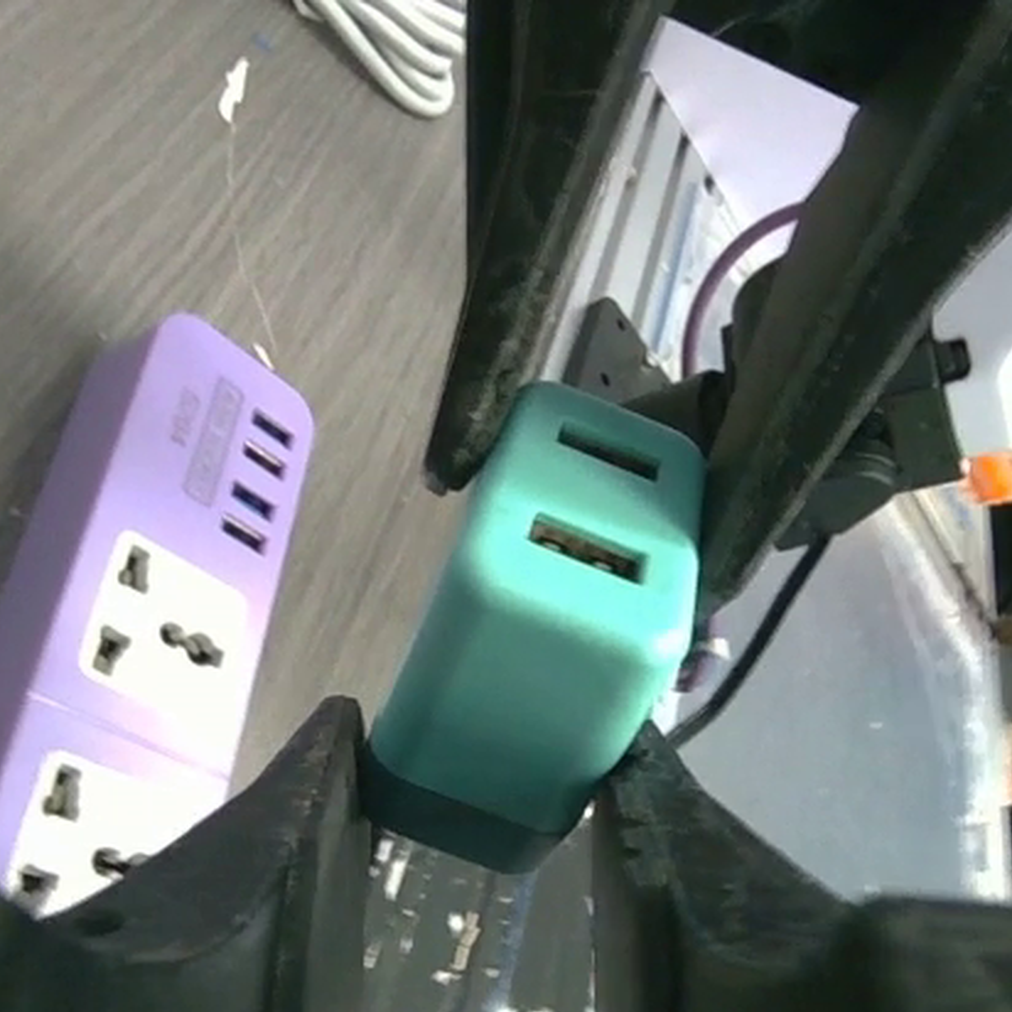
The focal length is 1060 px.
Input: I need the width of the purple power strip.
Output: Something like 5.6 centimeters.
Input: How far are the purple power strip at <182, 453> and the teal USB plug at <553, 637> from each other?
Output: Just about 16.4 centimeters.
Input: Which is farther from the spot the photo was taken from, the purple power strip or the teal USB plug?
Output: The purple power strip is deeper.
